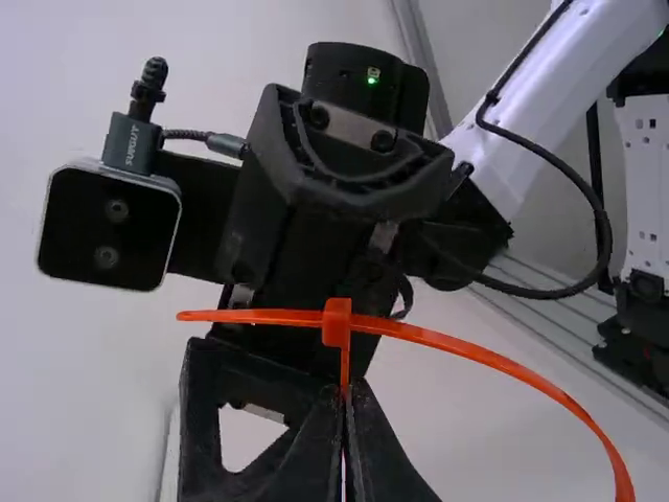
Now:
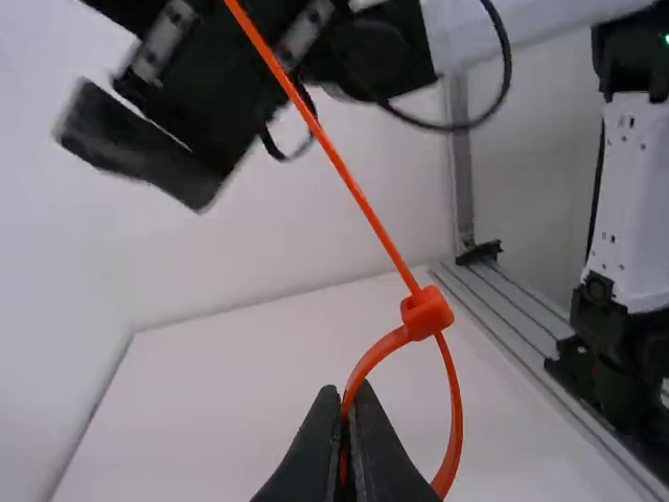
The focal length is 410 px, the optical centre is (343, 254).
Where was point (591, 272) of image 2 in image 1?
[633, 270]
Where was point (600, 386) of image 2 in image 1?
[661, 372]
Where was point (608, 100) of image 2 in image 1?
[620, 105]
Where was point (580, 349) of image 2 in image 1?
[624, 331]
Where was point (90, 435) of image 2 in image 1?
out of view
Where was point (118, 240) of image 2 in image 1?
[134, 320]
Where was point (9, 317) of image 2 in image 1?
[55, 439]
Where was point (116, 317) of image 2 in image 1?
[150, 395]
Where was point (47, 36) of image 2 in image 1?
[16, 142]
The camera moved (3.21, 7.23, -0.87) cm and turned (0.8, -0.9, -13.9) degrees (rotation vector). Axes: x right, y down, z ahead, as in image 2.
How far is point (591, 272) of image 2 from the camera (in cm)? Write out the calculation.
Match in image 1: (633, 270)
Lens distortion: small
Corrected for the turn = (633, 270) rotated by (-0.8, 0.9, 13.9) degrees = (630, 347)
Parallax in y = 347 − 272 = 75 px
Pixels from centre = 347 − 254 = 93 px
Depth = (focal length × move down − pixels from centre × move ahead) / parallax = (410 × 7.23 − 93 × (-0.87)) / 75 = (2964.3 − (-80.91)) / 75 = 3045.21 / 75 = 40.6 cm
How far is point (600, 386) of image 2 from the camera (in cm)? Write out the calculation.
Match in image 1: (661, 372)
Lens distortion: small
Corrected for the turn = (661, 372) rotated by (-0.8, 0.9, 13.9) degrees = (634, 455)
Parallax in y = 455 − 386 = 69 px
Pixels from centre = 455 − 254 = 201 px
Depth = (focal length × move down − pixels from centre × move ahead) / parallax = (410 × 7.23 − 201 × (-0.87)) / 69 = (2964.3 − (-174.87)) / 69 = 3139.17 / 69 = 45.5 cm
